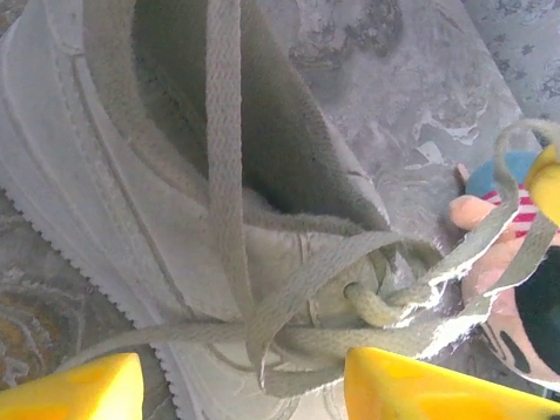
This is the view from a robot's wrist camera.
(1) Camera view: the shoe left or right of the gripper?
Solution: left
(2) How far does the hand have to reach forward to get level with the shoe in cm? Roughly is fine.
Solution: 4 centimetres
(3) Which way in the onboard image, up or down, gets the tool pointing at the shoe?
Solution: up
